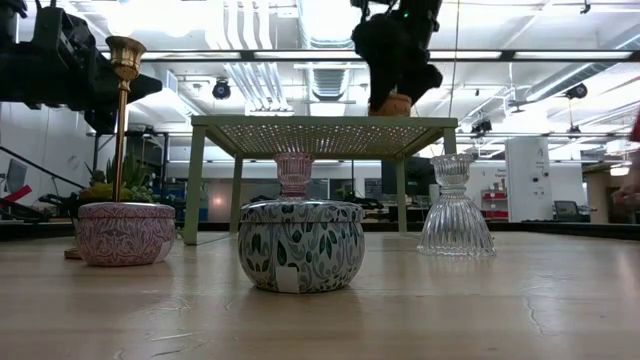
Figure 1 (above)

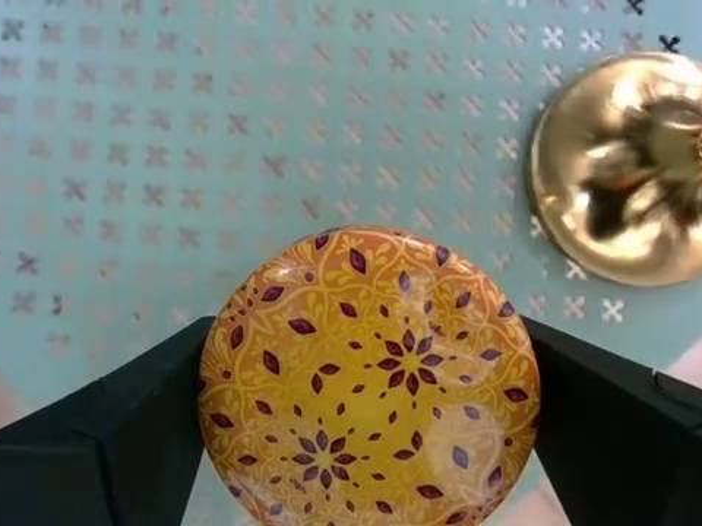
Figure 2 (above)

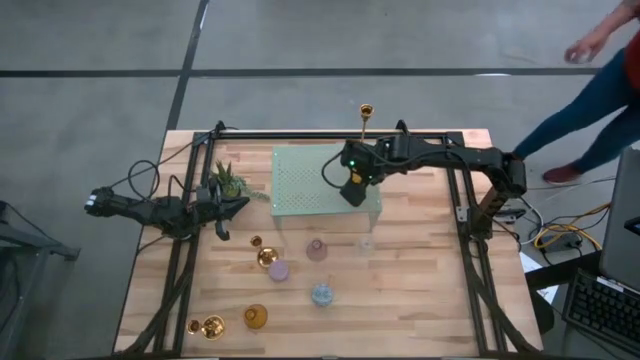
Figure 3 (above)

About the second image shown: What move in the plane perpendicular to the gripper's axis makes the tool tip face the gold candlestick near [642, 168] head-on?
right by 76 mm; up by 34 mm
